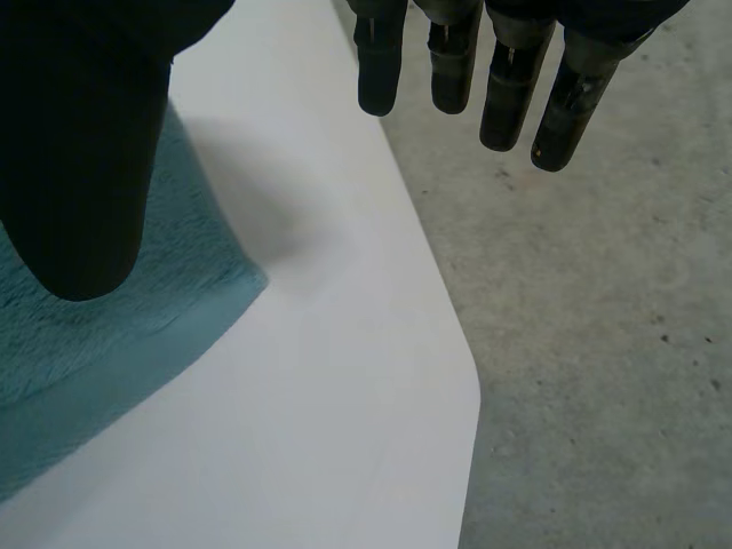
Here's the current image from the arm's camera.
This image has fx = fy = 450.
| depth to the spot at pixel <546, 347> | 21 in |
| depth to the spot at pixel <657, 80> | 17 in |
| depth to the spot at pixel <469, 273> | 21 in |
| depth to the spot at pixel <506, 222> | 20 in |
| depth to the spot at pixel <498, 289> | 21 in |
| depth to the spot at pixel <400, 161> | 21 in |
